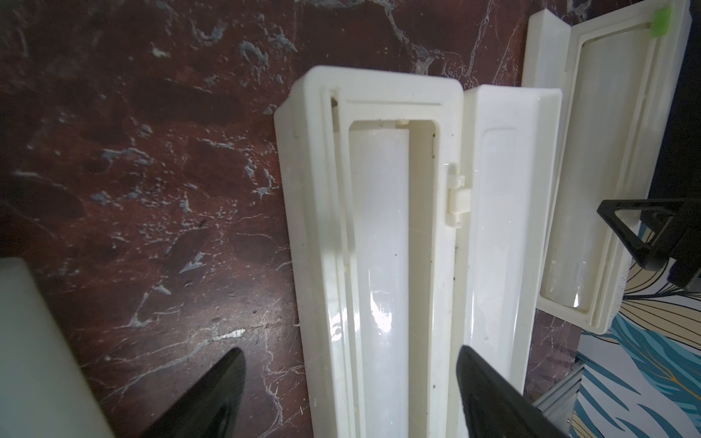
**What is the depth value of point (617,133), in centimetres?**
25.1

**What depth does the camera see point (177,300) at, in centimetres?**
15.5

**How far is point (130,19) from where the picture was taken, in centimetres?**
12.2

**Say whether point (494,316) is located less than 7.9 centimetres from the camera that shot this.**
No

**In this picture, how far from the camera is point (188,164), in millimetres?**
145

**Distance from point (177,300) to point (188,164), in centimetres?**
8.0

